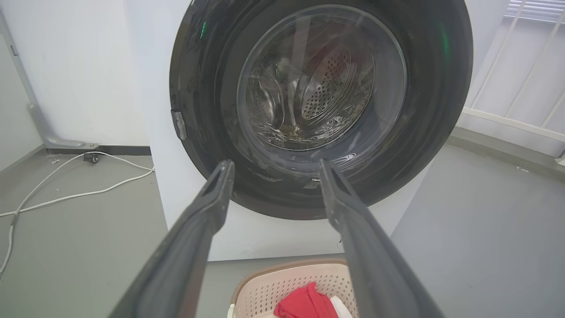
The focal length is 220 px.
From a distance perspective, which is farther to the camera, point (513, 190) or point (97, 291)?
point (513, 190)

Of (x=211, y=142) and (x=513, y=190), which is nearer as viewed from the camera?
(x=211, y=142)

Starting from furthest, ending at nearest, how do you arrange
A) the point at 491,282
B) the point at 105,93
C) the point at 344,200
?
the point at 105,93
the point at 491,282
the point at 344,200

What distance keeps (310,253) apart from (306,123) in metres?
0.41

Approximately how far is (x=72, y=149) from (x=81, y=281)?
0.74 metres

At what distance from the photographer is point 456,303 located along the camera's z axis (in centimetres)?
58.4

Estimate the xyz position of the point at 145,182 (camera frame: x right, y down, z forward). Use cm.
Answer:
(-58.0, 12.9, 91.8)

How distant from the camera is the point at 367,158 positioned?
0.46m

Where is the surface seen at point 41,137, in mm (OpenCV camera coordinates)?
(-1106, -67, 943)

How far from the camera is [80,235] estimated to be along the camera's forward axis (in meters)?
0.67

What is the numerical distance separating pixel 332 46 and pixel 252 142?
0.743 ft

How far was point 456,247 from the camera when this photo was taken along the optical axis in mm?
759

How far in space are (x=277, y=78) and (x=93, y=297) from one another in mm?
700

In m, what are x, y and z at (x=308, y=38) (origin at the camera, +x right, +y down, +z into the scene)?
(0.046, -0.191, 0.360)

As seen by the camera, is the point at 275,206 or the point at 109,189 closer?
the point at 275,206

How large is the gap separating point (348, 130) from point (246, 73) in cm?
26.1

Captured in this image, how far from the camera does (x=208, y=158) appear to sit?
0.39 metres

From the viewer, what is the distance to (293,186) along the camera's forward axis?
462 mm

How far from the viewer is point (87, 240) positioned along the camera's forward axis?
65.4 centimetres

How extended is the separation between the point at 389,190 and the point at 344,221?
457 millimetres

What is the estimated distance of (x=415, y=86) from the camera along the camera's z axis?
37.8 centimetres

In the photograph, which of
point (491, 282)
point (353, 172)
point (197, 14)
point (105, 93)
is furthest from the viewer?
point (105, 93)

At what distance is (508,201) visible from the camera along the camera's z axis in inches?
39.57
